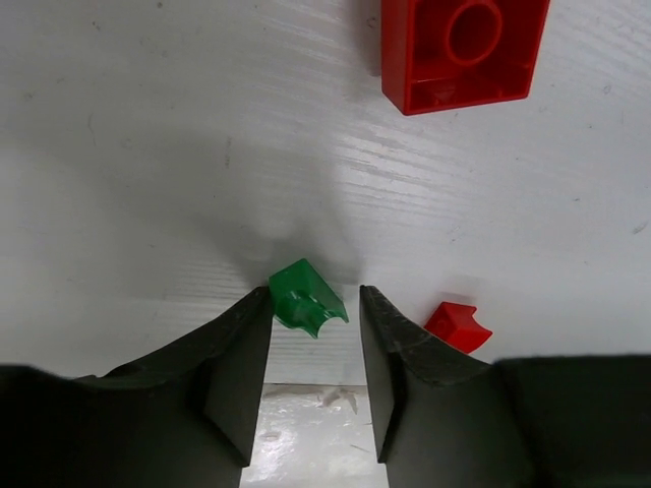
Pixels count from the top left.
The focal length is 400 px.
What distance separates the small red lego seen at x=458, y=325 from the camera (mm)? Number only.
163

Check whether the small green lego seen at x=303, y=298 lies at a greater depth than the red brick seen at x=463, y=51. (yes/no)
Yes

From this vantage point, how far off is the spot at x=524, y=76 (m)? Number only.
0.092

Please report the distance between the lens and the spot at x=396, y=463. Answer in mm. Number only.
71

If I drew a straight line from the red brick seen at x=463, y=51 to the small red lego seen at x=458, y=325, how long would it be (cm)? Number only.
10.8

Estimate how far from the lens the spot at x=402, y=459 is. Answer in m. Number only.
0.068

